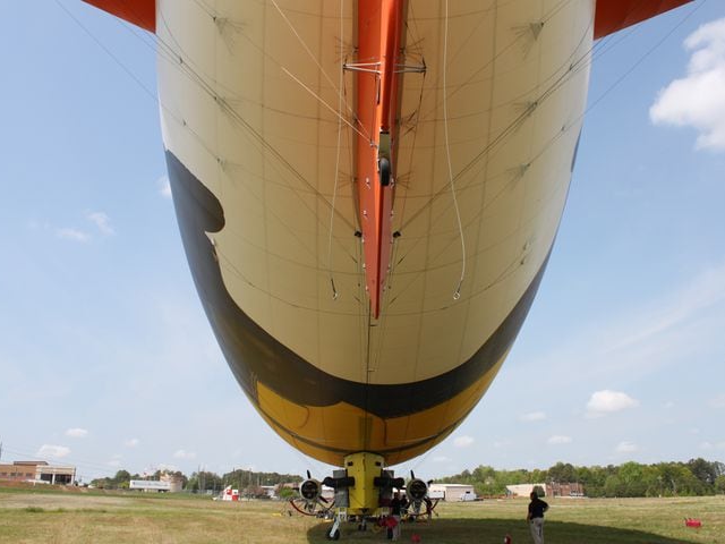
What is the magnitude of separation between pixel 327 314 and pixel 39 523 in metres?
12.7

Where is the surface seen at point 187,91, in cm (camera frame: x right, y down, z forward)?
(-251, -260, 865)

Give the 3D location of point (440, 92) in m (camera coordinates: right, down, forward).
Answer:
(0.92, -2.14, 7.08)

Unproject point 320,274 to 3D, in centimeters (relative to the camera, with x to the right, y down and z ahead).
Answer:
(-63, 4, 887)

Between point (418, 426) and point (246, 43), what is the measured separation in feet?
25.0

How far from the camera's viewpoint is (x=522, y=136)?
8.07 meters

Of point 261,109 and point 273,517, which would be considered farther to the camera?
point 273,517

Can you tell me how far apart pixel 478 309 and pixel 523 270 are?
131cm

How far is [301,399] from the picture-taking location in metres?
10.9

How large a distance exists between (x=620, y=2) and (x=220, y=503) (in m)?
41.5

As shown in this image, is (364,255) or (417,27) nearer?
(417,27)

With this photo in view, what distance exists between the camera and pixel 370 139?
7.18 meters

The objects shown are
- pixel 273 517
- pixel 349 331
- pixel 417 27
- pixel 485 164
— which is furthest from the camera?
pixel 273 517

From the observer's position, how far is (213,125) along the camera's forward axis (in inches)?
326

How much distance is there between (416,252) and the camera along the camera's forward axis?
27.9 ft

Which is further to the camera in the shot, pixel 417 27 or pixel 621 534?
pixel 621 534

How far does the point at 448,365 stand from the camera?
10547 millimetres

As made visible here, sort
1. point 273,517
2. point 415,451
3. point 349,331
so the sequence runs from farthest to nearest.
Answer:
point 273,517 > point 415,451 > point 349,331

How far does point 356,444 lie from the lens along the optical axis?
11.6 m

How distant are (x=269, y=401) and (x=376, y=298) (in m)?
5.72

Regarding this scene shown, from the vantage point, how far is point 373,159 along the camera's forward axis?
7183 mm

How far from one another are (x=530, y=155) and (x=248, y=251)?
440 centimetres

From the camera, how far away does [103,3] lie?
43.3ft
